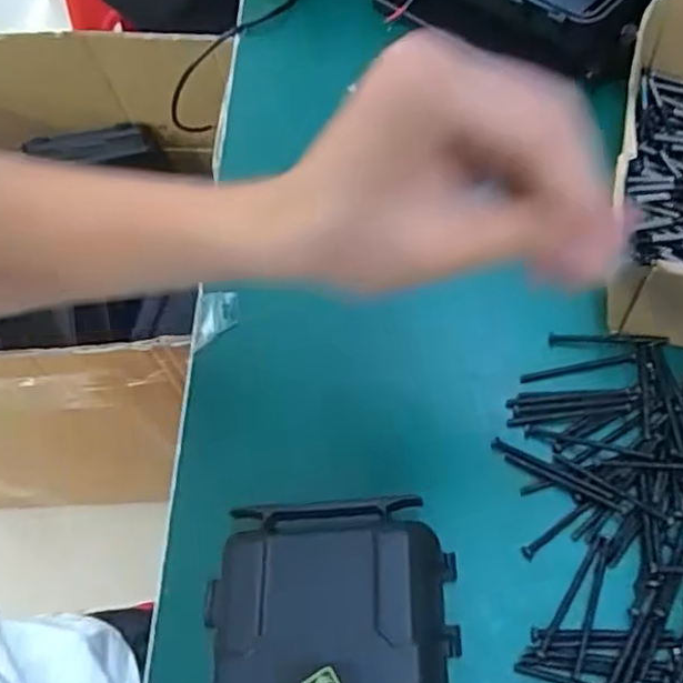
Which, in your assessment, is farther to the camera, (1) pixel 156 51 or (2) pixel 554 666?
(1) pixel 156 51

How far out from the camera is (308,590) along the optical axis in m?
0.304

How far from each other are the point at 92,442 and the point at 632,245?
26.05 inches

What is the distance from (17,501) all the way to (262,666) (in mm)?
899

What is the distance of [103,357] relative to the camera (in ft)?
2.191

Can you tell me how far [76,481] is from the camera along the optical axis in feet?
3.217

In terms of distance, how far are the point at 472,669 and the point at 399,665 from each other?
0.153ft

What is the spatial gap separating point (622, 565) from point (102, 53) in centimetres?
84.9

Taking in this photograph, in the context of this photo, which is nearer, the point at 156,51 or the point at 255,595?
the point at 255,595

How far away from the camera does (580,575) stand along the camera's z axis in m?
0.320

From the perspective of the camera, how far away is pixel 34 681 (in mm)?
418

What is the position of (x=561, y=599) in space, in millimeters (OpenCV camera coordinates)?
(100, 115, 316)

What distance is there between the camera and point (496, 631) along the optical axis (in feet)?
1.034

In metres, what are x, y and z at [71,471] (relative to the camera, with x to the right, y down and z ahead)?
(-0.330, 0.159, 0.941)

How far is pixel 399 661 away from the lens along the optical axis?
282mm

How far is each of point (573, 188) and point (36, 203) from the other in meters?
0.209

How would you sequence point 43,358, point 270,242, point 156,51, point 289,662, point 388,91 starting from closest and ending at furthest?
point 388,91
point 270,242
point 289,662
point 43,358
point 156,51

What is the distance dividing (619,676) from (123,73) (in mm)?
873

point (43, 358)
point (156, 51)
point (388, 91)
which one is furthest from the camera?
point (156, 51)

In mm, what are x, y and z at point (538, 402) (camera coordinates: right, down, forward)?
(103, 31, 361)

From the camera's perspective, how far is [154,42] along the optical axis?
0.869 metres

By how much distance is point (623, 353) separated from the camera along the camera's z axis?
1.198 feet
